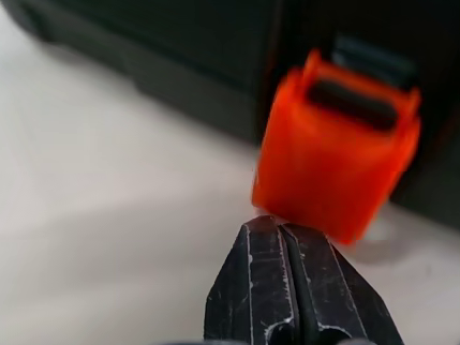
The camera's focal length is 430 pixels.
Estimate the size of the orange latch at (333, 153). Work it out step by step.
Physical span ≈ 3.2 cm
Opposite edges: (306, 225), (363, 76)
Span in the image = √((363 - 306)² + (225 - 76)²) = 160 px
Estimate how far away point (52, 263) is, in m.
0.103
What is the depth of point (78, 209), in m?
0.109
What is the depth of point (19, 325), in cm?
9.7
